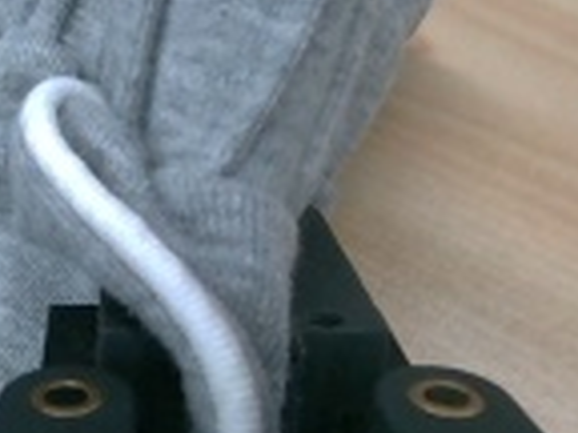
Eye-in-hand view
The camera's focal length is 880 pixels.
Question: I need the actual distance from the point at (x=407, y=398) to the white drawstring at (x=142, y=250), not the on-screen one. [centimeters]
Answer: ~2.9 centimetres

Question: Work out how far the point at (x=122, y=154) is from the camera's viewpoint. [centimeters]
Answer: ~9.3 centimetres

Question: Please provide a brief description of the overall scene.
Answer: A close-up view shows bunched grey fabric with a white cord looping over it. Black gripper parts with two brass-coloured ringed holes are visible along the bottom edge. A light wood-grain surface fills the right side of the photo.

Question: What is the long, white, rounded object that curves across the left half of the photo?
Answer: A white cord

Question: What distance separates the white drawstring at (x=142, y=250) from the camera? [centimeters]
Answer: ~8.6 centimetres

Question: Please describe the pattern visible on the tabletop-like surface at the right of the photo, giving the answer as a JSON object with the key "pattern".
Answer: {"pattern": "wood grain"}

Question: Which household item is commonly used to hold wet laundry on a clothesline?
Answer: A clothes peg

